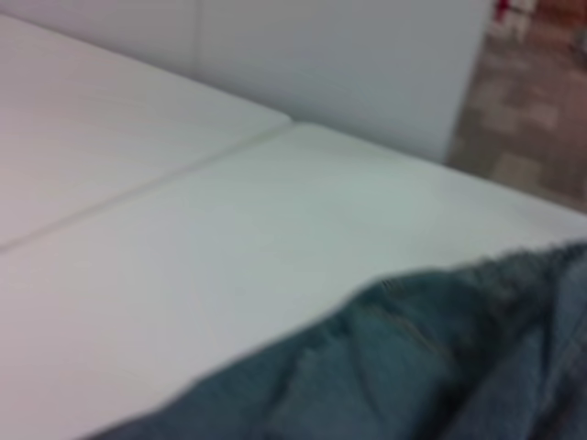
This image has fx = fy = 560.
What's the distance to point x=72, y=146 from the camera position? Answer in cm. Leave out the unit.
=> 56.2
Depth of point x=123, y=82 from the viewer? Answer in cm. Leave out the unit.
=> 78.6
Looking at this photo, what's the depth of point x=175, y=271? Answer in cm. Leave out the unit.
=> 40.3
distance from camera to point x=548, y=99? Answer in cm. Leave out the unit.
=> 433.5
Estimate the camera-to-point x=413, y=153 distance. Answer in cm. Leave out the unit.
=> 74.8
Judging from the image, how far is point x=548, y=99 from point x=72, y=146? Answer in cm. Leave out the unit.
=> 446.6
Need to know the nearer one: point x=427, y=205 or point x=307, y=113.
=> point x=427, y=205
